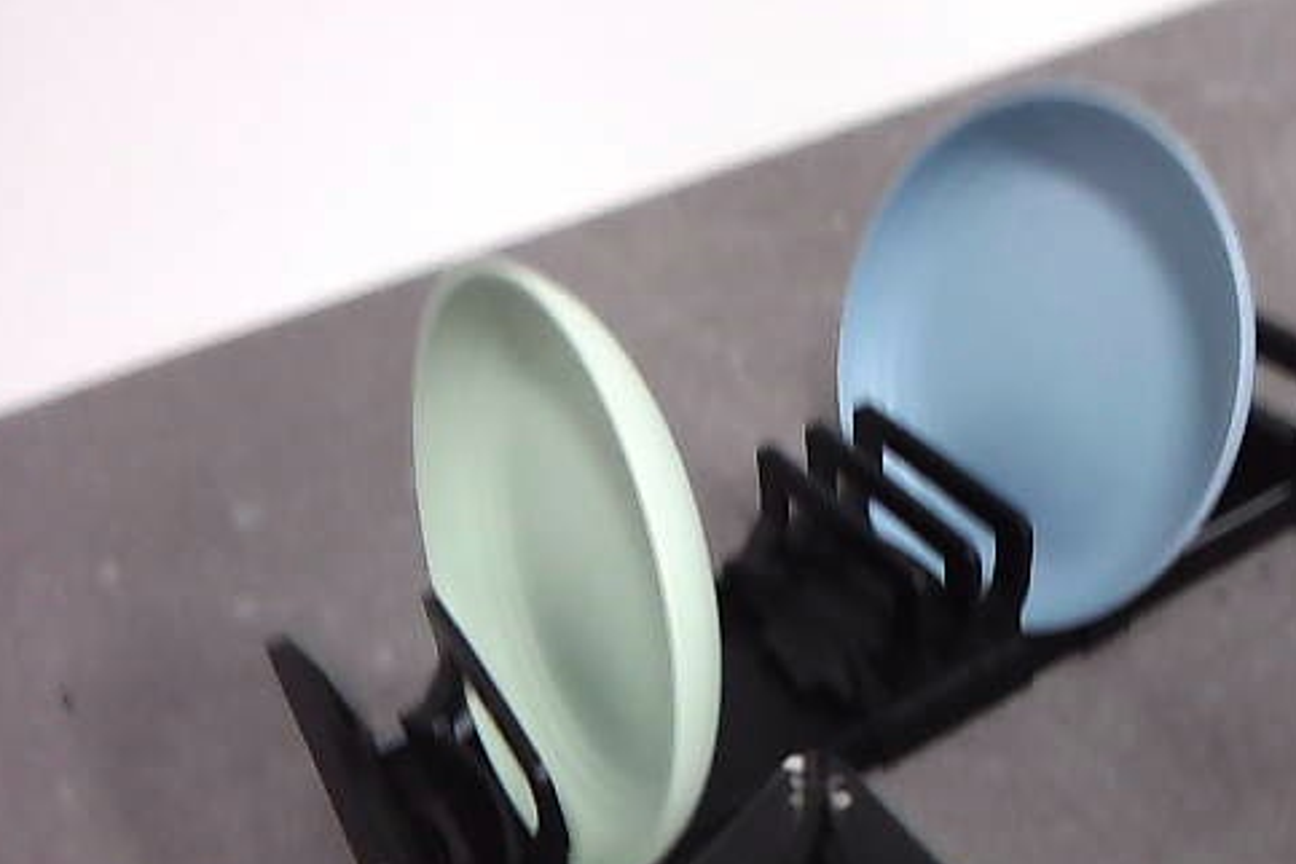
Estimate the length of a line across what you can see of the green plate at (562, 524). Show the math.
Physical size: about 18.7 cm
Edges: (471, 266), (666, 852)
Size in pixels = sqrt((666 - 471)^2 + (852 - 266)^2) = 618 px
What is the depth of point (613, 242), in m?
0.794
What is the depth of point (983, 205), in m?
0.491
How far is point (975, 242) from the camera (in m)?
0.498
